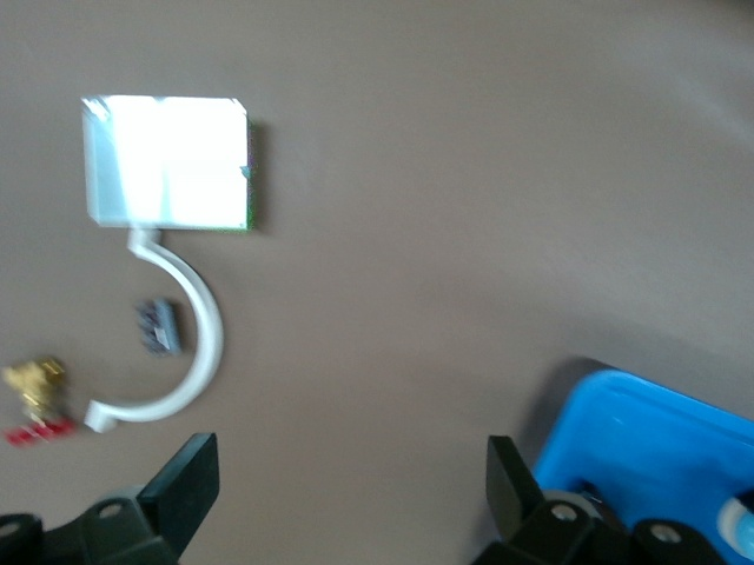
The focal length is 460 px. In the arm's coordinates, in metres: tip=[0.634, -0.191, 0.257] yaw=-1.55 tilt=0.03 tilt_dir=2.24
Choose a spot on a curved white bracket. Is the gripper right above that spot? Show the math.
Curved white bracket: at (103, 417)
Where the gripper would land: (376, 325)
Gap right in the picture ≈ -0.259 m
Gap up in the picture ≈ -0.081 m
Picture right, in the arm's axes = (cos(yaw), sin(yaw)) = (cos(-1.55), sin(-1.55)) = (0.021, -1.000)
Picture up, in the arm's axes = (-sin(yaw), cos(yaw)) = (1.000, 0.021)
Move = gap right * picture right + gap up * picture up = -0.259 * (0.021, -1.000) + (-0.081) * (1.000, 0.021) = (-0.086, 0.257) m
New position = tip + move = (0.634, -0.191) + (-0.086, 0.257) = (0.548, 0.066) m
Length of the move = sqrt((-0.086)^2 + 0.257^2) = 0.271 m
Lined up (within 0.02 m)? 0.271 >= 0.02, so no
